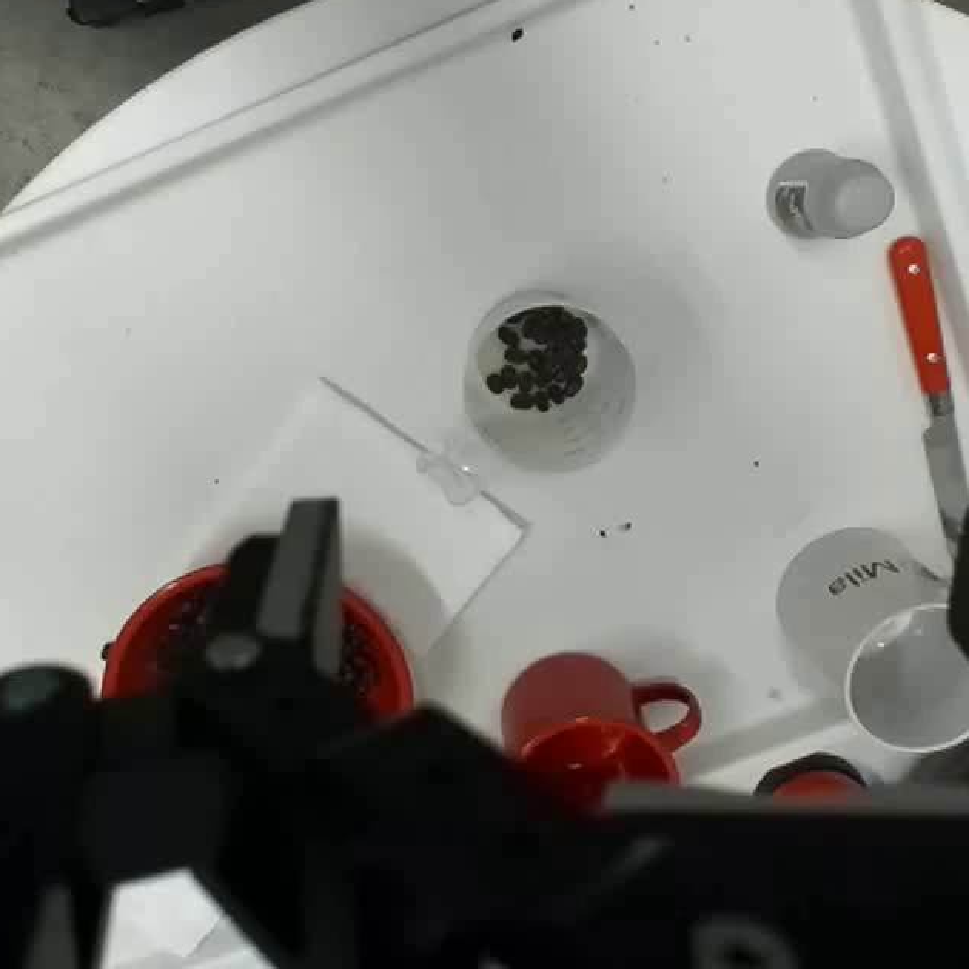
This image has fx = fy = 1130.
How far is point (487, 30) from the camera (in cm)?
56.1
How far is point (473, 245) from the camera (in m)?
0.60
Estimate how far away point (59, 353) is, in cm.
61.2
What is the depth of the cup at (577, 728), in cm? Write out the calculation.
Actual size ≈ 10.2 cm
Endpoints: (503, 704), (674, 761)
Apparent size = √((674 - 503)² + (761 - 704)²) = 180 px
Distance from the camera = focal length · actual size / apparent size = 1130 · 10.2 / 180 = 64.0 cm
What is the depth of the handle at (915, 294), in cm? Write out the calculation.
Actual size ≈ 8.9 cm
Endpoints: (904, 238), (936, 397)
Apparent size = √((936 - 904)² + (397 - 238)²) = 162 px
Distance from the camera = focal length · actual size / apparent size = 1130 · 8.9 / 162 = 62.1 cm
